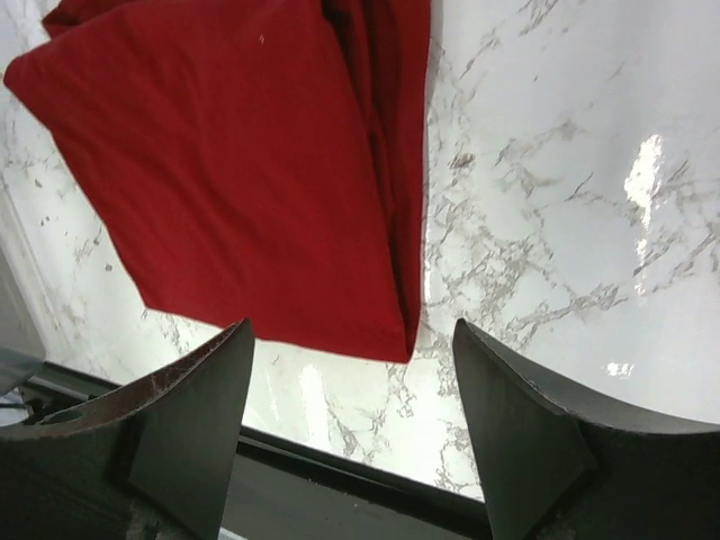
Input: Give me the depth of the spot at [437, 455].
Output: Approximately 0.302 meters
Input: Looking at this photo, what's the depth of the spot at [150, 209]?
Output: Approximately 0.320 meters
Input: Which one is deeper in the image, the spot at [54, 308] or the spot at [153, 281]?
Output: The spot at [54, 308]
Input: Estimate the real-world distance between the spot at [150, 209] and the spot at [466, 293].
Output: Approximately 0.232 meters
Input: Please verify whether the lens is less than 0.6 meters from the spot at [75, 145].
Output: Yes
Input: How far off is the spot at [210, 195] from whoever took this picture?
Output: Approximately 0.283 meters
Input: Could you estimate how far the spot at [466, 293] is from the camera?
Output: Approximately 0.250 meters
